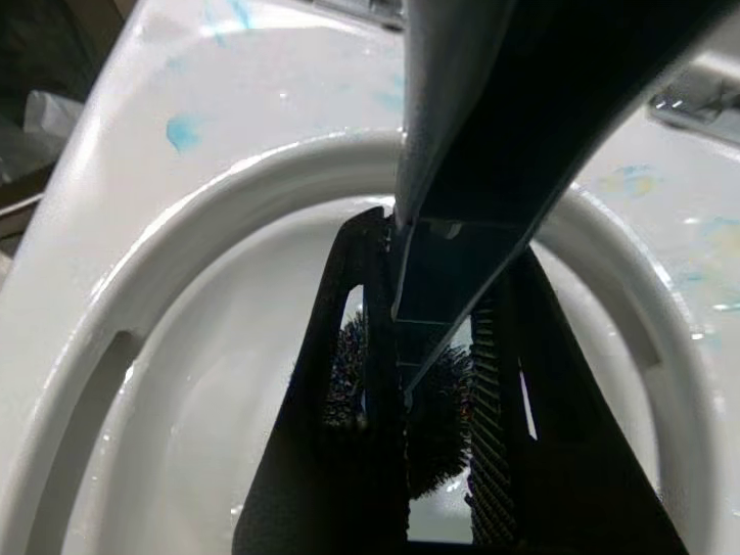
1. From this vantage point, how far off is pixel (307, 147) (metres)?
It's about 0.317 m away.
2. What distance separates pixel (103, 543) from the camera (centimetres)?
Approximately 34.0 cm.
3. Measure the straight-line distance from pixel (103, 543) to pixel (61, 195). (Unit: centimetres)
Just about 17.9 cm.
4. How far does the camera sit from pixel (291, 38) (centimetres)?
I'd say 32.3 cm.
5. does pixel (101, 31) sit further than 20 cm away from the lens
yes
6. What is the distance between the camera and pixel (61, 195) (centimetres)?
Depth: 30.4 cm.
